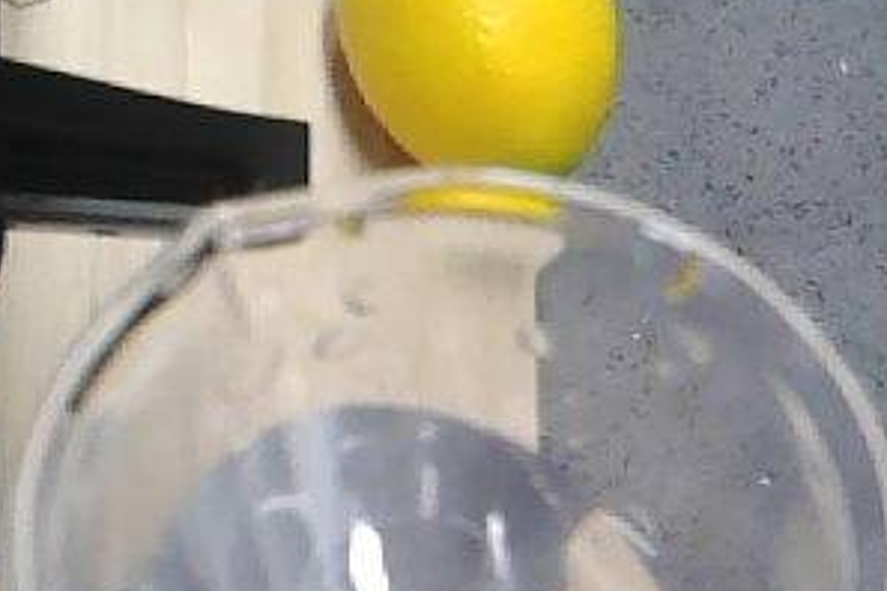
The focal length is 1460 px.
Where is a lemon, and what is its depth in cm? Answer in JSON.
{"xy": [476, 13], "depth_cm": 32.0}
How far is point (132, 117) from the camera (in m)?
0.201
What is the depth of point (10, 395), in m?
0.311
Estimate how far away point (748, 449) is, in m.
0.113
